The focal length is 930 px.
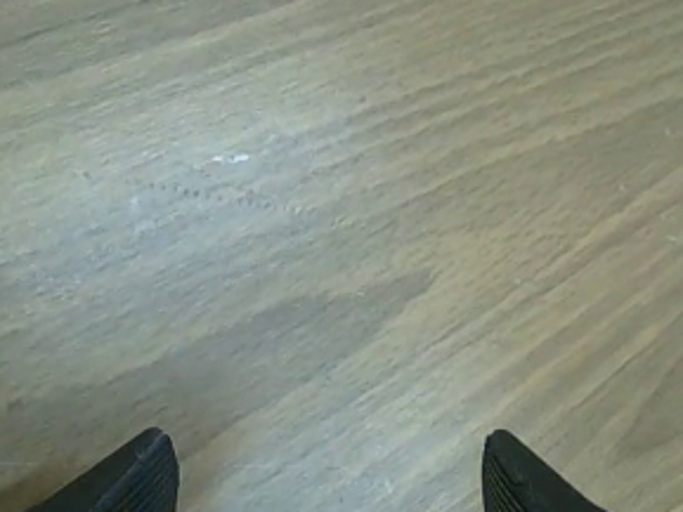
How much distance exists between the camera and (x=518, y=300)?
22.1 cm

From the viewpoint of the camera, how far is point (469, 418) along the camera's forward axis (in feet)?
0.685

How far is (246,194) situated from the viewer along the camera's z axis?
0.621 feet

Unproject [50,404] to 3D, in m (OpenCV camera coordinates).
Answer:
(-0.052, 0.027, 0.164)

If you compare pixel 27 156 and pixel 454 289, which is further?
pixel 454 289

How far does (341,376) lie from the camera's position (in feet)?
0.637

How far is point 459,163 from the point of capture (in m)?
0.218

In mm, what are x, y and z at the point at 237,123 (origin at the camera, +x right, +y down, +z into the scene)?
(-21, -26, 191)

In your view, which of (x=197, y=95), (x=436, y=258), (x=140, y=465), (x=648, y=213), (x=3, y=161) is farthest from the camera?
(x=648, y=213)

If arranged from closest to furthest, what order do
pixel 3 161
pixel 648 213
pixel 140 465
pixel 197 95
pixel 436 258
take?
pixel 140 465, pixel 3 161, pixel 197 95, pixel 436 258, pixel 648 213

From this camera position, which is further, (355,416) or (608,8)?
(608,8)

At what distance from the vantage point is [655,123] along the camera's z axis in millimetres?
253

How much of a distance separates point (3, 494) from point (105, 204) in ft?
0.182

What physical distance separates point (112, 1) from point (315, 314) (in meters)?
0.073

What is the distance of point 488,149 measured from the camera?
0.730 ft

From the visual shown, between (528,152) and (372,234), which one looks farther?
(528,152)

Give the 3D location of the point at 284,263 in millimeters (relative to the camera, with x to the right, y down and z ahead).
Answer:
(-12, 2, 191)

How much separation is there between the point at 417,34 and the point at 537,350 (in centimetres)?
8.0

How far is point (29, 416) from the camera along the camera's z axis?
16.2cm

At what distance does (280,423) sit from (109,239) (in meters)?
0.049

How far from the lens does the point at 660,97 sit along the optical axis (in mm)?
256

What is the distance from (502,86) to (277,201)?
0.228 feet

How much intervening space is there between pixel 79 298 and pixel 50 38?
48 millimetres
